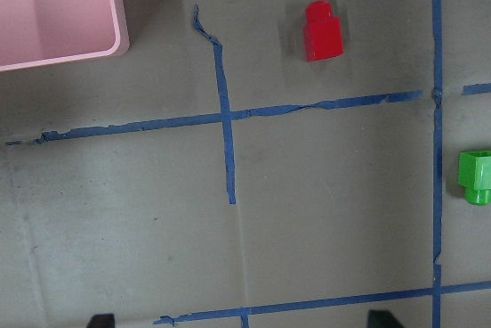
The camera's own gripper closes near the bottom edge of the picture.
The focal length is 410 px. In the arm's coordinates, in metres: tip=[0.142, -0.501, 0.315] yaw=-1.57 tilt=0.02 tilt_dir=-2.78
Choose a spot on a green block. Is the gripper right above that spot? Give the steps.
Green block: at (475, 177)
Spot straight below the gripper: (217, 185)
Offset right in the image: about 0.281 m
Offset up in the image: about 0.006 m
Image right, in the arm's axes = (cos(yaw), sin(yaw)) = (cos(-1.57), sin(-1.57)) = (0.001, -1.000)
Image up, in the arm's axes = (-sin(yaw), cos(yaw)) = (1.000, 0.001)
Move = offset right * image right + offset up * image up = 0.281 * (0.001, -1.000) + 0.006 * (1.000, 0.001) = (0.006, -0.281) m
Goal = tip + move = (0.142, -0.501) + (0.006, -0.281) = (0.148, -0.782) m
Length of the move = sqrt(0.006^2 + (-0.281)^2) = 0.281 m
Lined up (within 0.02 m)? 0.281 >= 0.02, so no
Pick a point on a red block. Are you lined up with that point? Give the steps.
Red block: at (322, 32)
Spot straight below the gripper: (217, 185)
Offset right in the image: about 0.109 m
Offset up in the image: about 0.160 m
Image right, in the arm's axes = (cos(yaw), sin(yaw)) = (cos(-1.57), sin(-1.57)) = (0.001, -1.000)
Image up, in the arm's axes = (-sin(yaw), cos(yaw)) = (1.000, 0.001)
Move = offset right * image right + offset up * image up = 0.109 * (0.001, -1.000) + 0.160 * (1.000, 0.001) = (0.160, -0.109) m
Goal = tip + move = (0.142, -0.501) + (0.160, -0.109) = (0.302, -0.610) m
Length of the move = sqrt(0.160^2 + (-0.109)^2) = 0.194 m
Lined up (within 0.02 m)? 0.194 >= 0.02, so no
